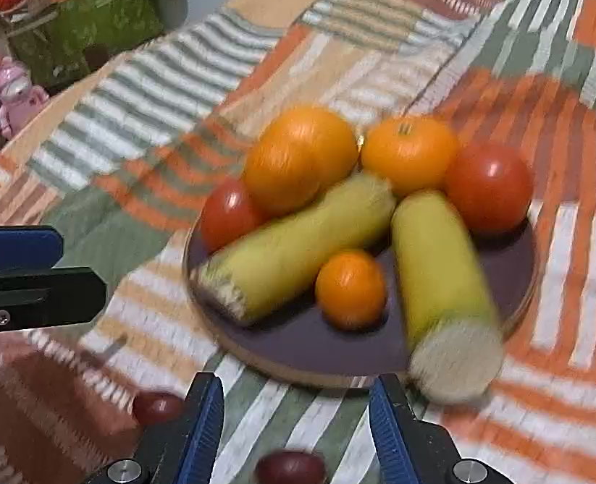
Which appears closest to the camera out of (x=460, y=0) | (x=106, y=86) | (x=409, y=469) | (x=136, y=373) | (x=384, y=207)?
(x=409, y=469)

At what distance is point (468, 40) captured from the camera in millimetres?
401

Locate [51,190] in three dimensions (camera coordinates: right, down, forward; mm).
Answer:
(-219, -49, 354)

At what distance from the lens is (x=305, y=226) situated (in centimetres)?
21.0

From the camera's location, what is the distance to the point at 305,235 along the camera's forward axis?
0.680 feet

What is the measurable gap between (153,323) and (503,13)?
49.5cm

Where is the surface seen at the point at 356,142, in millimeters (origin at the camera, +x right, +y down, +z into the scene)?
(33, -58, 251)

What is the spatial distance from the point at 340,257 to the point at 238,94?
0.881 feet

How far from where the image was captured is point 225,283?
19.0 centimetres

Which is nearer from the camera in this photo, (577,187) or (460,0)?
(577,187)

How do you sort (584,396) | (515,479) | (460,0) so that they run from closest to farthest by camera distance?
(515,479), (584,396), (460,0)

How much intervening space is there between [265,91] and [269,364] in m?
0.28

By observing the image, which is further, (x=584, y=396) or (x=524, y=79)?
(x=524, y=79)

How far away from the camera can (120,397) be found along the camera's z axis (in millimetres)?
193

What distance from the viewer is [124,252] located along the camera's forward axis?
0.27 m

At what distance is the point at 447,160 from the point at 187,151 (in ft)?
0.65

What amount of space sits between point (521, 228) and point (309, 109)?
0.13 m

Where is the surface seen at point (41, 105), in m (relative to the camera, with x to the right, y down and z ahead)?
(-0.580, -0.324, 0.869)

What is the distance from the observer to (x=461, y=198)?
0.22 m

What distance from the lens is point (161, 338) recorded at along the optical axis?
214 mm

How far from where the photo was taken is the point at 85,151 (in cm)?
37.2

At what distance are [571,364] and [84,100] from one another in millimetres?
445

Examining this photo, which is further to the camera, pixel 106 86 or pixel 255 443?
pixel 106 86
